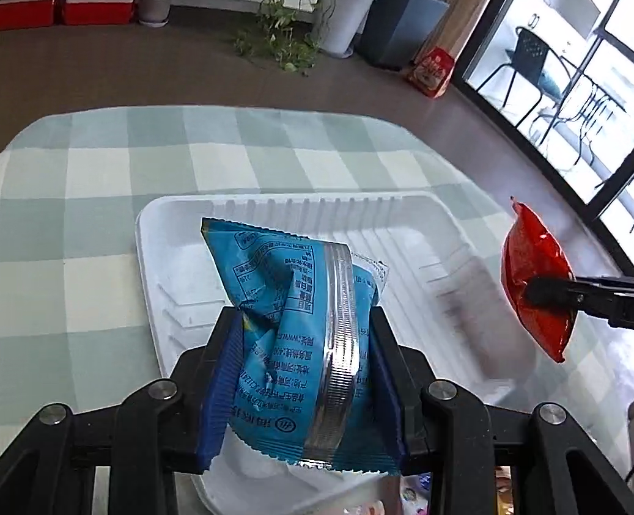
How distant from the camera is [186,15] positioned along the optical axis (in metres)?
1.60

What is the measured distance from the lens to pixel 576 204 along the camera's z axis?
6.145 feet

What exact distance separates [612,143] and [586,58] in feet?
2.68

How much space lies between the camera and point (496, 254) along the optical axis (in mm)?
414

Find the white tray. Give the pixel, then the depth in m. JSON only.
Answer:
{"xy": [167, 259], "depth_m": 0.242}

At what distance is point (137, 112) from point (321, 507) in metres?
0.37

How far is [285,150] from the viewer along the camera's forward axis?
376 millimetres

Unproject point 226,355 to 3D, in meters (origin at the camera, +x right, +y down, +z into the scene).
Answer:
(-0.023, 0.025, 0.092)

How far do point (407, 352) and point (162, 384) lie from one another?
0.06 m

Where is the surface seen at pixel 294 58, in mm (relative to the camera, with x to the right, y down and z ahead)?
(-101, -924, 1590)

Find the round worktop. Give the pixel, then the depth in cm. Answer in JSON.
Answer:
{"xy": [8, 271], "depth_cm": 19.6}

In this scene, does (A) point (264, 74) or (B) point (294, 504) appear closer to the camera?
(B) point (294, 504)

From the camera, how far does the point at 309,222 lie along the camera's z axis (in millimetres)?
303

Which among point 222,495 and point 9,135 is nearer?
point 222,495

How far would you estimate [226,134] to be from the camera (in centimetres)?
35.3

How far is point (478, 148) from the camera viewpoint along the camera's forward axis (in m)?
1.85

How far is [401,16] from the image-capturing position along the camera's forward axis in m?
1.70

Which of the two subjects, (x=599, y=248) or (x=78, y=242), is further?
(x=599, y=248)

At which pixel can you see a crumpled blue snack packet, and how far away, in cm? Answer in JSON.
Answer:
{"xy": [289, 295], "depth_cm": 10.8}

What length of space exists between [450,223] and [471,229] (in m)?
0.09
